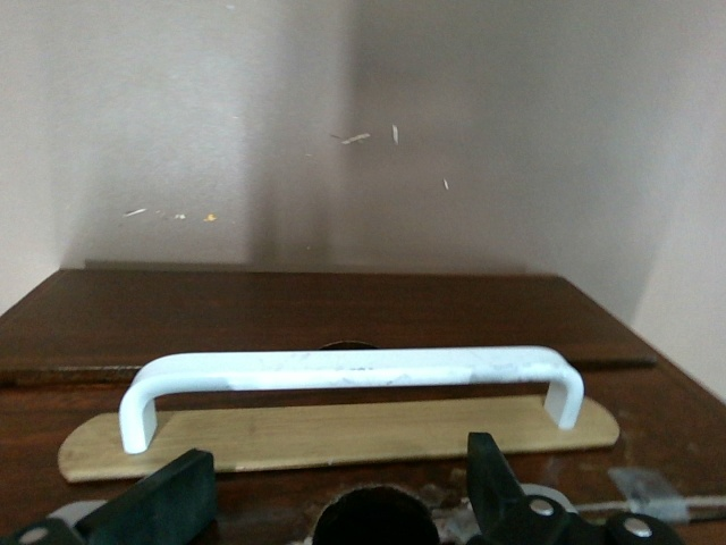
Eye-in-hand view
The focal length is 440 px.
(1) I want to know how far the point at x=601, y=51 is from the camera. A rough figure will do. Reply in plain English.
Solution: The point at x=601, y=51 sits about 27 centimetres away.
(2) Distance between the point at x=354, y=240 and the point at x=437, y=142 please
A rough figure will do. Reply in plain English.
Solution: Approximately 8 centimetres.
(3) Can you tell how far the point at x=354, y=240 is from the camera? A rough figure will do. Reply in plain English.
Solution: It's roughly 30 centimetres from the lens.
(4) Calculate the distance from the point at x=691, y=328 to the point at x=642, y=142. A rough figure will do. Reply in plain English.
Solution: Somewhere around 18 centimetres.
